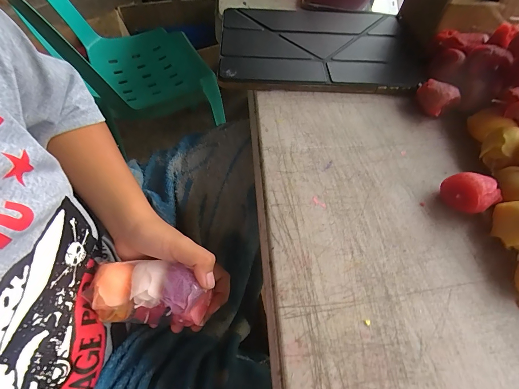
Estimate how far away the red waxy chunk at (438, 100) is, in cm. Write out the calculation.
Edge pixels: (421, 110), (457, 87)
Actual size ≈ 4.9 cm
Apparent size = √((457 - 421)² + (110 - 87)²) = 43 px
Focal length ≈ 280 px
Depth = focal length · actual size / apparent size = 280 · 4.9 / 43 = 31.9 cm
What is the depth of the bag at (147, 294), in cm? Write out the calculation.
Edge pixels: (85, 291), (211, 301)
Actual size ≈ 12.5 cm
Apparent size = √((211 - 85)² + (301 - 291)²) = 126 px
Depth = focal length · actual size / apparent size = 280 · 12.5 / 126 = 27.8 cm
